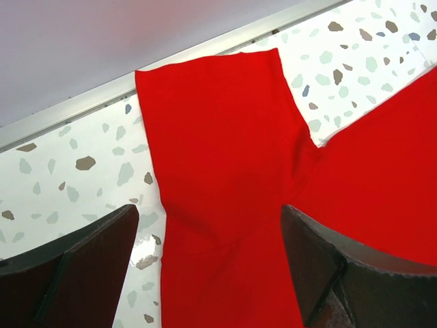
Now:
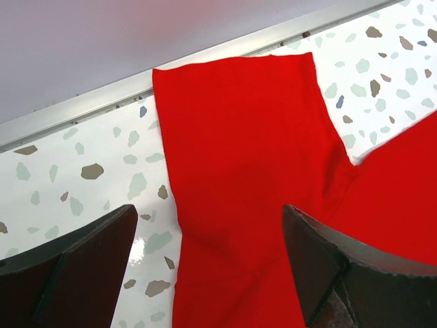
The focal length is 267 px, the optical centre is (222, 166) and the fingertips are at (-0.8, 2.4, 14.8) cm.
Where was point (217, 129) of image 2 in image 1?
[195, 121]
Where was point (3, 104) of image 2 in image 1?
[5, 109]
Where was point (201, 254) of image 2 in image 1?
[183, 231]
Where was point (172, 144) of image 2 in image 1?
[155, 137]
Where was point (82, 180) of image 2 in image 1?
[77, 171]
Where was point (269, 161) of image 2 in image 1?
[242, 147]
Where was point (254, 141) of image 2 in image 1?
[228, 130]
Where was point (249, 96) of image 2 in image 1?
[223, 90]
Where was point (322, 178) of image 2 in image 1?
[290, 160]
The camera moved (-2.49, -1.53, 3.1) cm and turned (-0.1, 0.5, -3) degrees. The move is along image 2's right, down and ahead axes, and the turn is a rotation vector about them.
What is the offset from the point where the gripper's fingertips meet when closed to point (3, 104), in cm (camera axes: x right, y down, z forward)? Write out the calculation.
Same point in image 1: (5, 109)
Lens distortion: small
Corrected for the turn = (5, 109) rotated by (0.1, -0.5, 3) degrees = (4, 97)
Shift in y = 97 - 104 = -7 px, too small to triangulate
Depth by eye ≈ 22.6 cm
Right of the camera ≈ -18.9 cm
Down from the camera ≈ -5.3 cm
Offset = (right, down, depth) - fingertips = (-18.9, -5.3, 22.6) - (-0.8, 2.4, 14.8) = (-18.1, -7.7, 7.8) cm
Between the fingers? no
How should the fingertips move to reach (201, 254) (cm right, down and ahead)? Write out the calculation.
Same point in image 1: (183, 231)
Lens distortion: small
Corrected for the turn = (183, 231) rotated by (0.1, -0.5, 3) degrees = (177, 228)
Shift in y = 228 - 254 = -26 px
Pixels from centre = 228 - 166 = 62 px
Depth = (focal length * move down - pixels from centre * move ahead) / shift = (267 * (-1.53) - 62 * 3.1) / (-26) = (-408.51 - 192.2) / (-26) = -600.71 / (-26) = 23.1 cm
Right of the camera = (x - centre x) * depth / focal length = (201 - 222) * 23.1 / 267 = -1.8 cm
Down from the camera = (y - centre y) * depth / focal length = (254 - 166) * 23.1 / 267 = 7.6 cm
Offset = (right, down, depth) - fingertips = (-1.8, 7.6, 23.1) - (-0.8, 2.4, 14.8) = (-1.0, 5.2, 8.3) cm
Between the fingers? no
